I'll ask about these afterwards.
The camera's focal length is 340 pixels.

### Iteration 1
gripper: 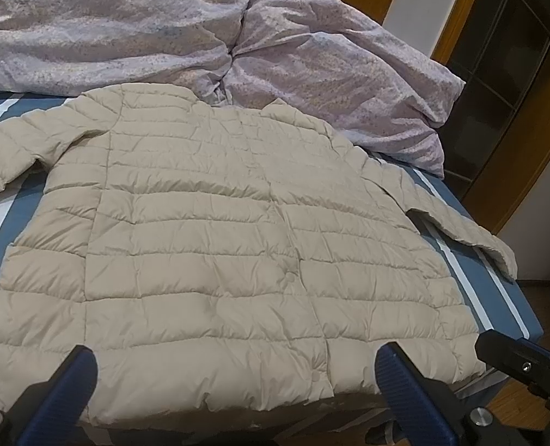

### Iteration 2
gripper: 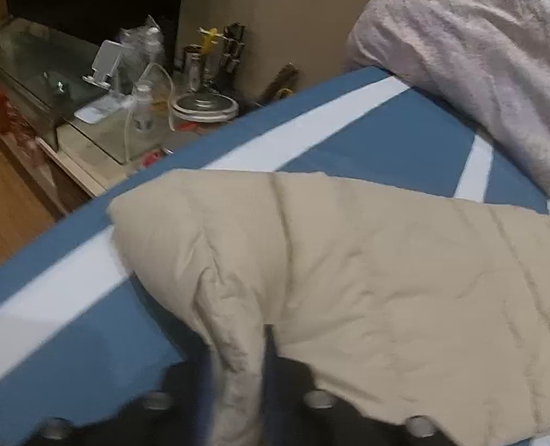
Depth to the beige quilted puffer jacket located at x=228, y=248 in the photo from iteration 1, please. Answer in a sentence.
The depth is 324 millimetres.
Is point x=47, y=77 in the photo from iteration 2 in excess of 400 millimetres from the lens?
yes
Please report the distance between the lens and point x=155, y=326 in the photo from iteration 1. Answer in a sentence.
It's 233 millimetres away.
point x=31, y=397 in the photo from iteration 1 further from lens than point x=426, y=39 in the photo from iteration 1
no
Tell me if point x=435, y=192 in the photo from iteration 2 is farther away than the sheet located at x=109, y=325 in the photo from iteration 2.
yes
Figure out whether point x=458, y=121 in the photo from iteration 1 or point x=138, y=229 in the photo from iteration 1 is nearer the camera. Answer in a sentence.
The nearer one is point x=138, y=229 in the photo from iteration 1.
